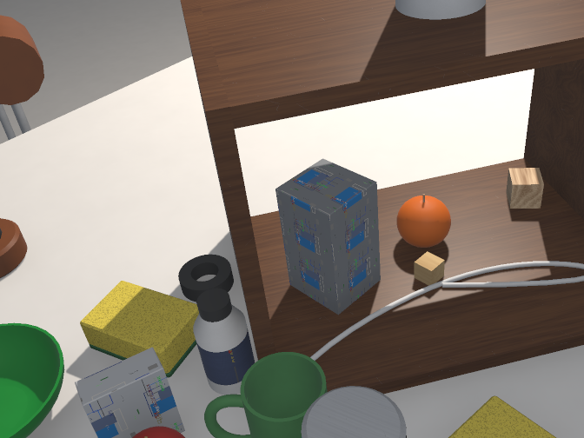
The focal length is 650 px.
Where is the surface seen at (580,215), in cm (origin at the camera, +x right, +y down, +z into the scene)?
(33.3, -0.3, 75.8)

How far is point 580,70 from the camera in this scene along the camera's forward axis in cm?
69.7

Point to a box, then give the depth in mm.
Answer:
(330, 234), 611 mm

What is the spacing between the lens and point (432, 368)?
609mm

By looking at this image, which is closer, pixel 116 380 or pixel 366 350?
pixel 116 380

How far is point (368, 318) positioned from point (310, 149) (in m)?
0.373

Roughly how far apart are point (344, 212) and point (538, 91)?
1.114 ft

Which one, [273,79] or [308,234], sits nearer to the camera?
[273,79]

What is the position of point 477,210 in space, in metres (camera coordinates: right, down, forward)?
(0.223, -0.010, 0.788)

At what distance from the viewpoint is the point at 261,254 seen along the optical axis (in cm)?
76.8

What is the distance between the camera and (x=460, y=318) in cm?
65.4

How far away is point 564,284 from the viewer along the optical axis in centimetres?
67.5

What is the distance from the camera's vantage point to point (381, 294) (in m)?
0.693

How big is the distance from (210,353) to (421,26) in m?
0.333

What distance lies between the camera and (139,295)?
69.9 cm

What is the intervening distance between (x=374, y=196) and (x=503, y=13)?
218mm

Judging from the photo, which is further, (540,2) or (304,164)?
(304,164)

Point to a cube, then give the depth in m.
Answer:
[429,268], 0.683 m

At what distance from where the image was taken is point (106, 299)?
2.293ft

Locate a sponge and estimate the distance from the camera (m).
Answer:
[142,325], 0.662 m
